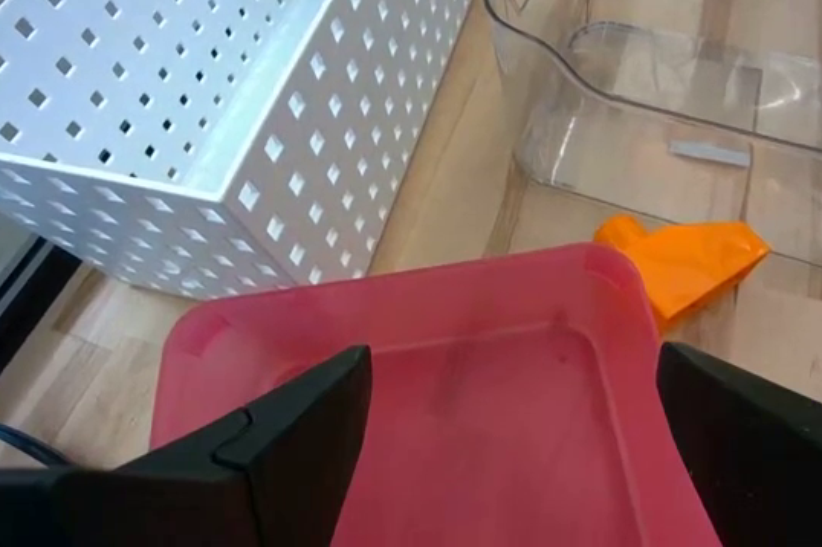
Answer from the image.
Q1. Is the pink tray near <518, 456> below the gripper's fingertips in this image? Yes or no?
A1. Yes.

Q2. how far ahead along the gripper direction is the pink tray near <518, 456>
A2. 3.4in.

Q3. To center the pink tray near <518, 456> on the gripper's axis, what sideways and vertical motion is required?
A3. Right: 0.4in, down: 3.8in.

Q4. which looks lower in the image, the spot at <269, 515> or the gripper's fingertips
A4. The spot at <269, 515>.

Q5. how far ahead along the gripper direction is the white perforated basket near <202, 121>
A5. 9.1in.

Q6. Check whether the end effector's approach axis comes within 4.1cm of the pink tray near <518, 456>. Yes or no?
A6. no

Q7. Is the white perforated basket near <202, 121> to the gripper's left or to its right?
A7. Left.

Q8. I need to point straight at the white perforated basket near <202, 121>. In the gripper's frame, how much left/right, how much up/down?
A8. Left: 7.3in, up: 1.6in.

